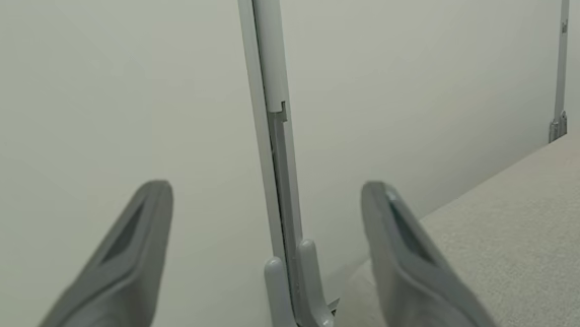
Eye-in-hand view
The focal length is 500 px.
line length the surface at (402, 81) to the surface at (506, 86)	0.453 meters
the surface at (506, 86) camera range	1.300 meters
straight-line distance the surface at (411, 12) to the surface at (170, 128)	0.559 meters
